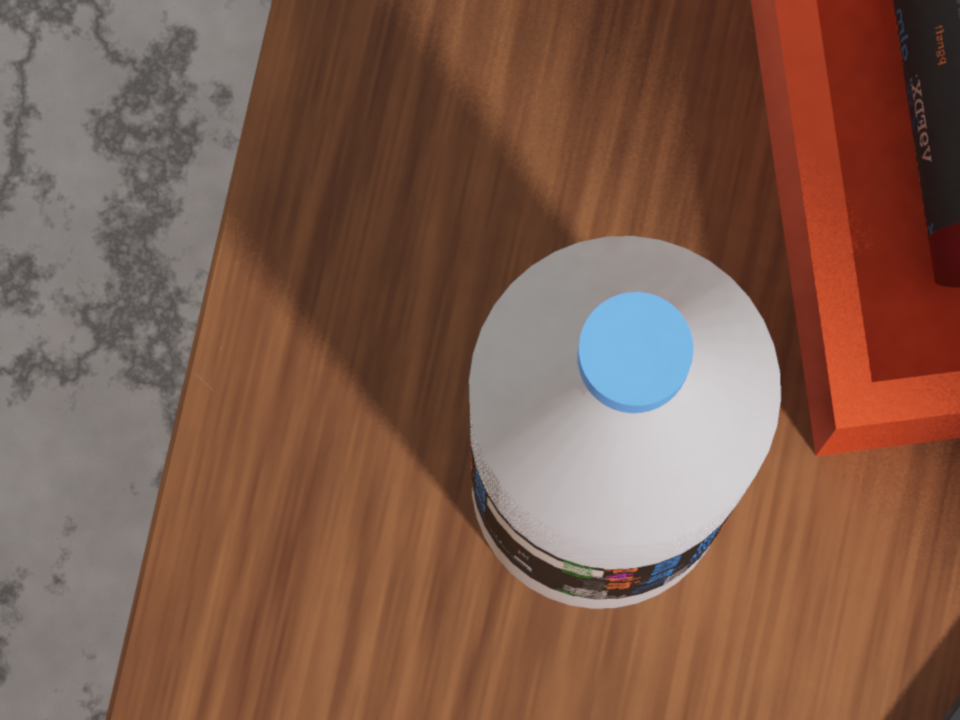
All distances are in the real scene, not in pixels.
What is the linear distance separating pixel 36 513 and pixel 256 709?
0.635m

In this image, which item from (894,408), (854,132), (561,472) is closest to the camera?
(561,472)

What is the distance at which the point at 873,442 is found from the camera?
1.262 meters

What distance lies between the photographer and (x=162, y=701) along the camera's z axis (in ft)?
4.165

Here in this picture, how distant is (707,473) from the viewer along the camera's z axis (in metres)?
1.028

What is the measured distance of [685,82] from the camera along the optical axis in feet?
4.266

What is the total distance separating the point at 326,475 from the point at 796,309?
6.76 inches

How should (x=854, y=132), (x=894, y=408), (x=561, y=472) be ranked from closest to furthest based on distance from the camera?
(x=561, y=472) < (x=894, y=408) < (x=854, y=132)

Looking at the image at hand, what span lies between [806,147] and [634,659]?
18.7cm

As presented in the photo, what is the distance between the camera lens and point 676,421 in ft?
3.288

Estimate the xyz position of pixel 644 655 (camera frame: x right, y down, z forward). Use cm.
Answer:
(5.6, 10.1, 127.2)

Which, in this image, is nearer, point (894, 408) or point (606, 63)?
point (894, 408)

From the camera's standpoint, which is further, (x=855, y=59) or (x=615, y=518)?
(x=855, y=59)

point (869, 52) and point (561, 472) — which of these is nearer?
point (561, 472)

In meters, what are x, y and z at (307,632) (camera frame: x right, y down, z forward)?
(-0.059, 0.093, 1.273)

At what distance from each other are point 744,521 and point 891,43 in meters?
0.175

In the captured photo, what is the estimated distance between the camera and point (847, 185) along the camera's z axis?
129.2cm

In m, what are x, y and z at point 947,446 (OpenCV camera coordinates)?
(0.161, 0.030, 1.282)

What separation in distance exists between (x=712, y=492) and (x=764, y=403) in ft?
0.096

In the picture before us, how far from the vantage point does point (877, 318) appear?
1285 mm

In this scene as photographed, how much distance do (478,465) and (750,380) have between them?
11.0 centimetres

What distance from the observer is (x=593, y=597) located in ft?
4.028

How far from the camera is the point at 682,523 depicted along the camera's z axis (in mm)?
1040
